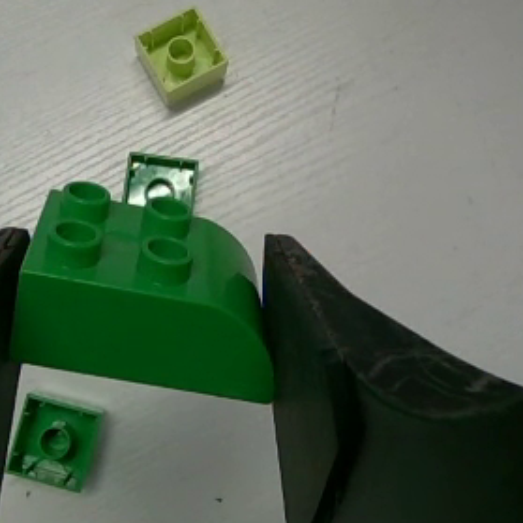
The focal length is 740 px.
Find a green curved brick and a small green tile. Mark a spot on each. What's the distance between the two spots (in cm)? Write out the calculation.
Green curved brick: pixel (139, 295), depth: about 12.4 cm
Small green tile: pixel (57, 435), depth: about 30.3 cm
Gap in the image plane: about 9.9 cm
Depth gap = 30.3 - 12.4 = 17.9 cm
Straight-line distance = sqrt(gap in the image plane^2 + depth gap^2) = sqrt(9.9^2 + 17.9^2) = 20.5 cm
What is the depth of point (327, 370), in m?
0.080
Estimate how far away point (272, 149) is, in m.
0.344
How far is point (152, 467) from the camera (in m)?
0.313
